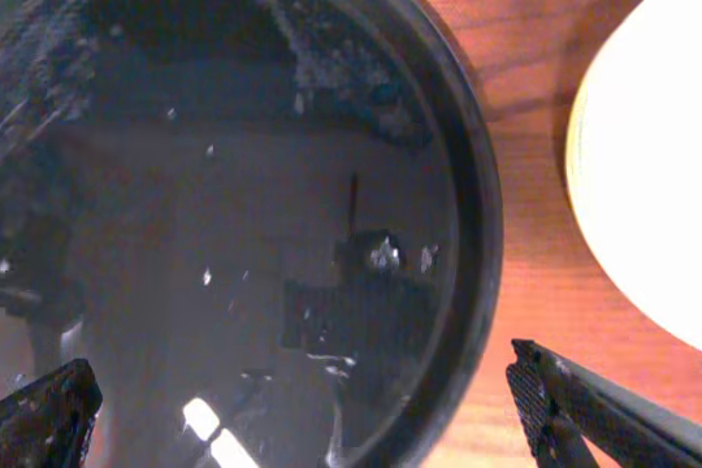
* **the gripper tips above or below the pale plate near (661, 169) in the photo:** below
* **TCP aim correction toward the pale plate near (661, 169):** right: 176 mm, then up: 15 mm
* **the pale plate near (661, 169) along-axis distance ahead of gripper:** 125 mm
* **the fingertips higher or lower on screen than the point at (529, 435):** higher
